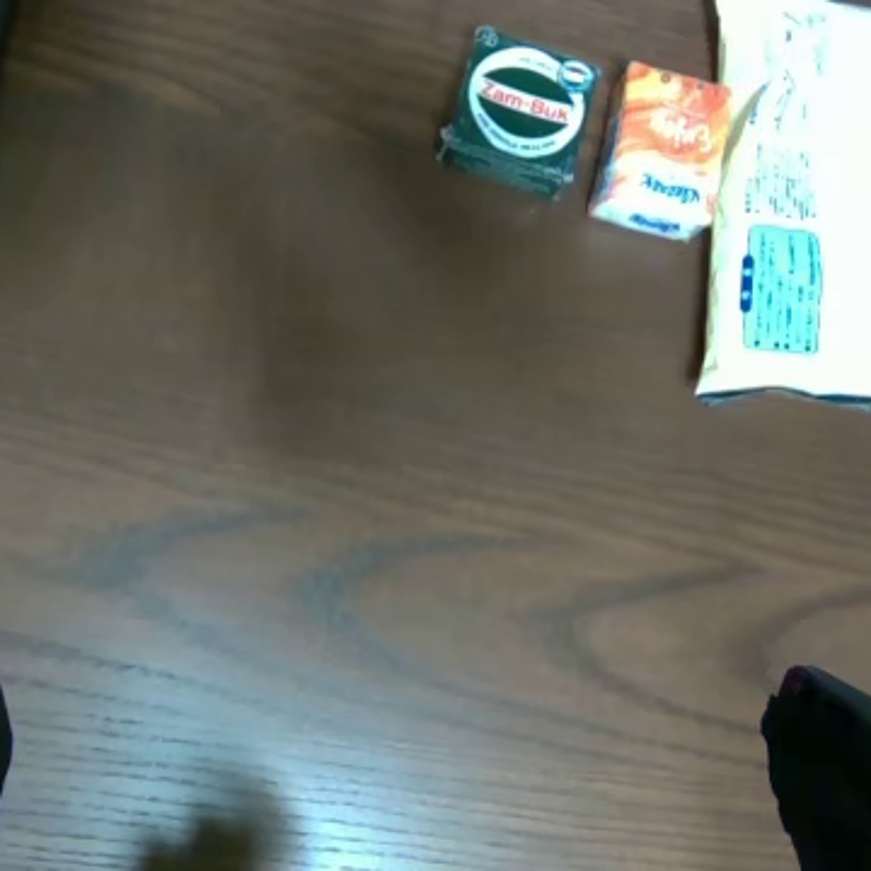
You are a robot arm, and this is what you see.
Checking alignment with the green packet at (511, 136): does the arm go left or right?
right
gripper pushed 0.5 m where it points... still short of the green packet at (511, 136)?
no
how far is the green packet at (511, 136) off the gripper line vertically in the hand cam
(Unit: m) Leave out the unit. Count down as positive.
-0.038
